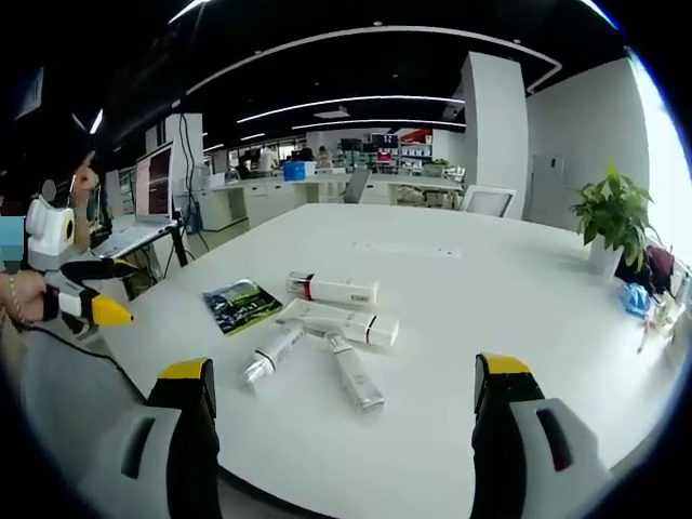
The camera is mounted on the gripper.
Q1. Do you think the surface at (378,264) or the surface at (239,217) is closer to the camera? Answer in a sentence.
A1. The surface at (378,264) is the nearer one.

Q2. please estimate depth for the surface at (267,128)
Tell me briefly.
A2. 16.2 ft from the camera.

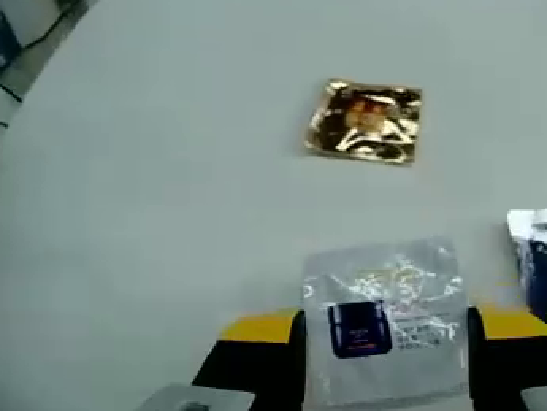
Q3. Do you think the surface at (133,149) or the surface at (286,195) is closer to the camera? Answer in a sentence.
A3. The surface at (286,195) is the nearer one.

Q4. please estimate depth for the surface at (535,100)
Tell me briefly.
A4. 0.6 ft from the camera.

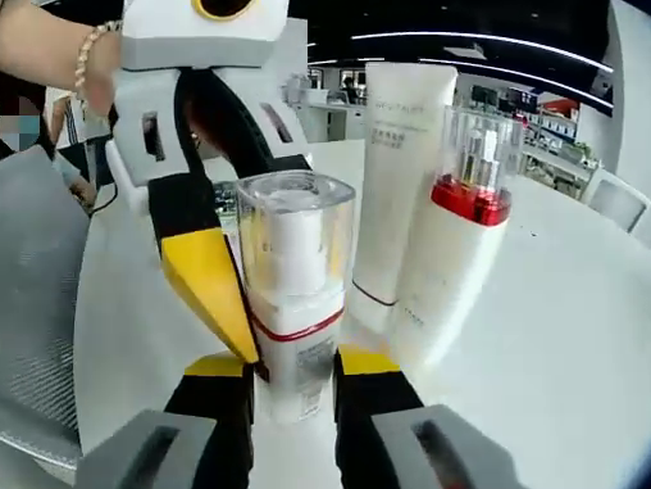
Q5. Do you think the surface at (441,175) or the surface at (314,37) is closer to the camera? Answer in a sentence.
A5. The surface at (441,175) is the nearer one.

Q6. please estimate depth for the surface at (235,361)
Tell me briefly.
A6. 0.3 ft from the camera.

